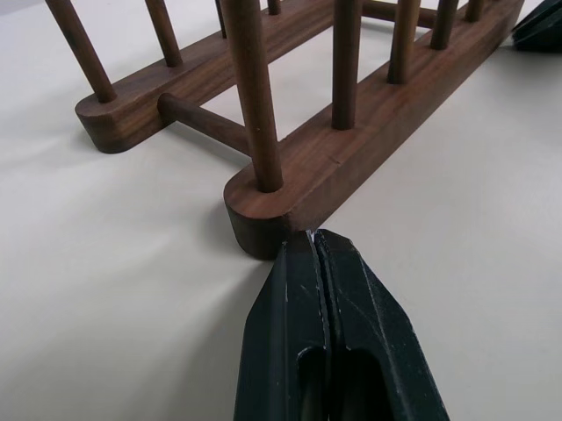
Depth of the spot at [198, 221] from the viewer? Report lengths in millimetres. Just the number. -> 122
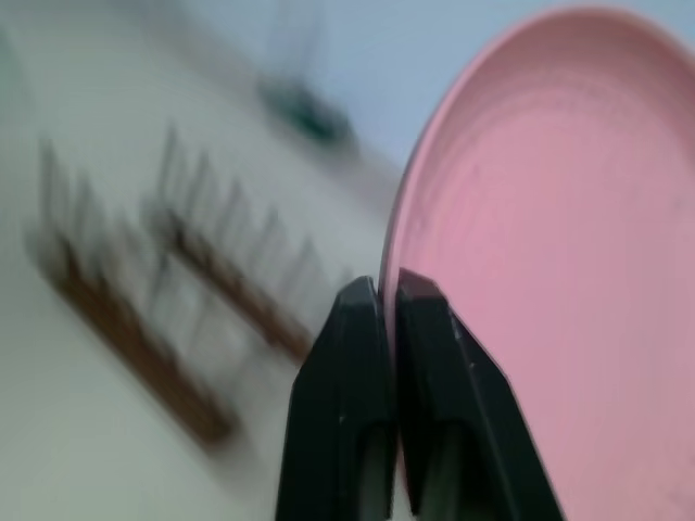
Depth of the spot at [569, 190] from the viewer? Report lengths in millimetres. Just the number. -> 142
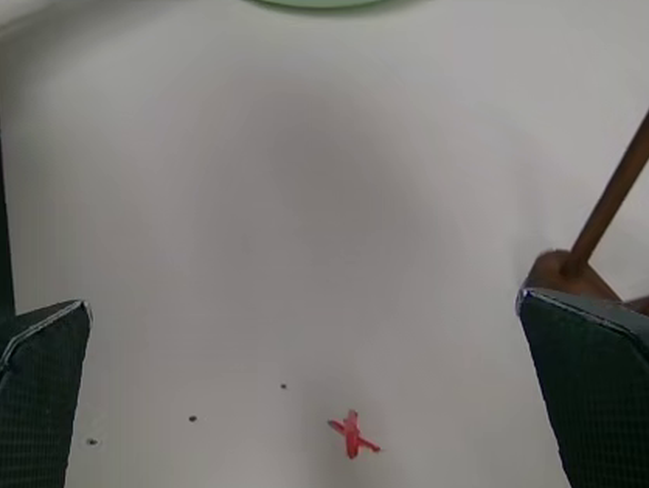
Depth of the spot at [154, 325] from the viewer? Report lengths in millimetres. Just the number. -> 244
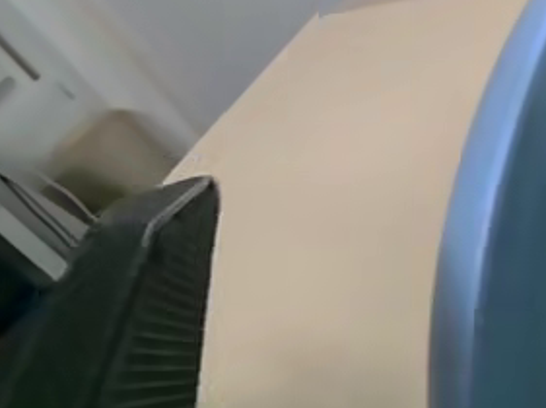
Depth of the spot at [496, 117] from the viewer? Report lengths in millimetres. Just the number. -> 95
